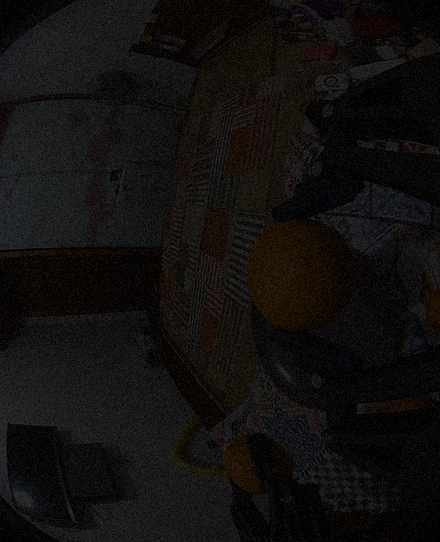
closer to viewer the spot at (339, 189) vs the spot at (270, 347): The spot at (339, 189)
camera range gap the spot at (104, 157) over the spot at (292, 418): 1160 mm
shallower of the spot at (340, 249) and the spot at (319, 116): The spot at (340, 249)
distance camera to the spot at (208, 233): 775 mm
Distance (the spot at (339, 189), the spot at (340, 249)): 33 mm
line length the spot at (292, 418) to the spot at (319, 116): 517 mm
